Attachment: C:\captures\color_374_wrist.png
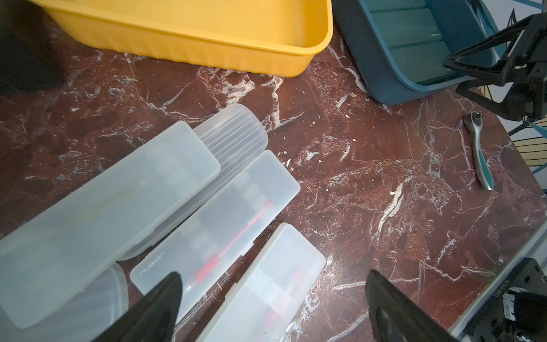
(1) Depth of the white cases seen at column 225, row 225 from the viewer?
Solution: roughly 22.5cm
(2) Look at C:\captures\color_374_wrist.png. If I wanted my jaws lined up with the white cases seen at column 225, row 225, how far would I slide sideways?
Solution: left 5.6cm
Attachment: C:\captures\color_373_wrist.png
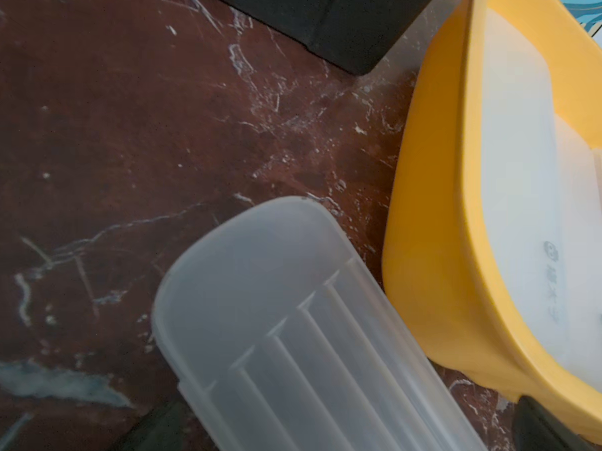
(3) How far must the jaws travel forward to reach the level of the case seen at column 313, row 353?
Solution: roughly 3.3cm
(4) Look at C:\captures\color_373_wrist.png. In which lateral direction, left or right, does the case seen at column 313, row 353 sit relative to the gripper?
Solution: left
